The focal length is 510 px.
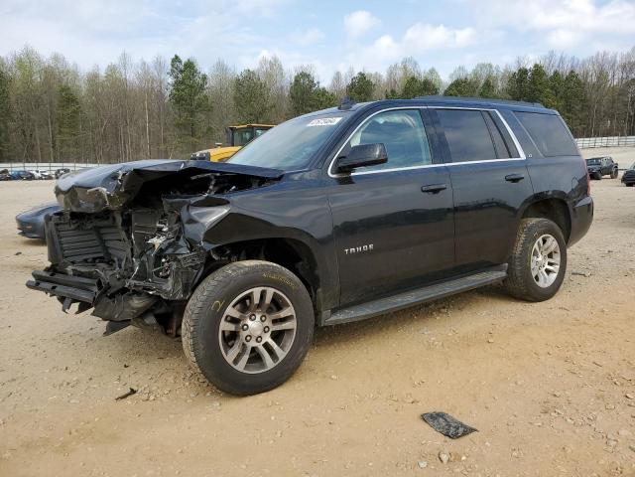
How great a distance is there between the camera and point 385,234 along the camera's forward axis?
3.85 meters

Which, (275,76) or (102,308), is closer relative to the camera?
(102,308)

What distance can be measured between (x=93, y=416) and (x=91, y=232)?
1816 millimetres

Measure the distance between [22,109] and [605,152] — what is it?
7133cm

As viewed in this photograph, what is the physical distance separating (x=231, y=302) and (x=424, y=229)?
1714 mm

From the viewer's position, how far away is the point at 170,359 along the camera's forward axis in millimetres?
4074

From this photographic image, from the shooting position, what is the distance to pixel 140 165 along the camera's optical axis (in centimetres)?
348

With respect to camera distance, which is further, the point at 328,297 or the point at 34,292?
the point at 34,292

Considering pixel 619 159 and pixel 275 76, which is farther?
pixel 275 76

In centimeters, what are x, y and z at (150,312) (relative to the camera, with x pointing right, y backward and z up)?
(-114, -346, -50)

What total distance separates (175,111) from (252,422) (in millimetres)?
56336

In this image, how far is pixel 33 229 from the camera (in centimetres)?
951

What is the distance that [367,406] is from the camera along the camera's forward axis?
3182 mm

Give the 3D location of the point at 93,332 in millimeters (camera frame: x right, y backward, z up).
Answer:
(-2082, -4723, -872)

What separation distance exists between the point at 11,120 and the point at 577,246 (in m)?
73.7

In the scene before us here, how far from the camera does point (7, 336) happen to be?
4.70 m

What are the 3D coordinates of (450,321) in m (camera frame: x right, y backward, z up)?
(1.23, -4.70, -0.77)

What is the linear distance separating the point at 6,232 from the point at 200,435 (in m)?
10.8

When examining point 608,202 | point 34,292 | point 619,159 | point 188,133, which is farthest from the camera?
point 188,133

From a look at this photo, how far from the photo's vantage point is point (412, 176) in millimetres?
4070

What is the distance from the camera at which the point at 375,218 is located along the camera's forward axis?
3.80 meters

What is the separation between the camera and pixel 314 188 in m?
3.61

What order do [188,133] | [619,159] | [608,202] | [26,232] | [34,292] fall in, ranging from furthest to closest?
[188,133], [619,159], [608,202], [26,232], [34,292]
